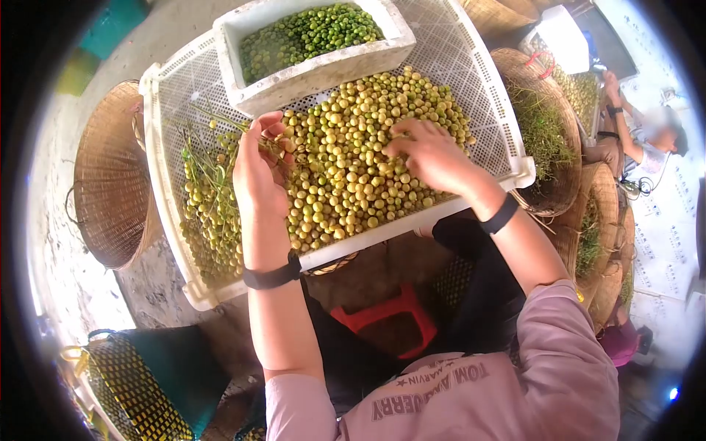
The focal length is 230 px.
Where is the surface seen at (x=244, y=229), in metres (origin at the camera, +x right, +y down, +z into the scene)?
(-0.139, -0.001, 0.220)

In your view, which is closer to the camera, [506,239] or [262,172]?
[262,172]

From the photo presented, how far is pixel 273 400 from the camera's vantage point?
20.9cm

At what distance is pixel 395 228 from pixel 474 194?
0.16 m

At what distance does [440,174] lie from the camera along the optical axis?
30.7cm

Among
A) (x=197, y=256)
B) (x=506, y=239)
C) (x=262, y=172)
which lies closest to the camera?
(x=262, y=172)

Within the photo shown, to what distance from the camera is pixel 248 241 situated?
22.2cm

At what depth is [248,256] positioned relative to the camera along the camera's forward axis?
0.23 metres

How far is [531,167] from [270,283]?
1.820 ft

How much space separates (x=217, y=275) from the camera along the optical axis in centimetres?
38.1

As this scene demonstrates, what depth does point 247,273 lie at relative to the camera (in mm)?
234

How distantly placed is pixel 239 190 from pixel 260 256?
75mm

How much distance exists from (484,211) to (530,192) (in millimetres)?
570

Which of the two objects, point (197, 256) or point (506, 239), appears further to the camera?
point (197, 256)

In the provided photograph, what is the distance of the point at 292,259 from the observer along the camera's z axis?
0.27 m

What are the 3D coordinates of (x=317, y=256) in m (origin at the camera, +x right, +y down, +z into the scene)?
(-0.092, 0.047, 0.382)

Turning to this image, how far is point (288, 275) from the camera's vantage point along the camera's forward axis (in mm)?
257

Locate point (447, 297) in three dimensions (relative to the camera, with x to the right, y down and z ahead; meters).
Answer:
(0.321, 0.285, 0.880)

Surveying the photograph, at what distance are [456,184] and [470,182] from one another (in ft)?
0.07

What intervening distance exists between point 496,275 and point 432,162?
1.322 feet

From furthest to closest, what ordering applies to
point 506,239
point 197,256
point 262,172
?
point 197,256 → point 506,239 → point 262,172

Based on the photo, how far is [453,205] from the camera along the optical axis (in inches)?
16.14
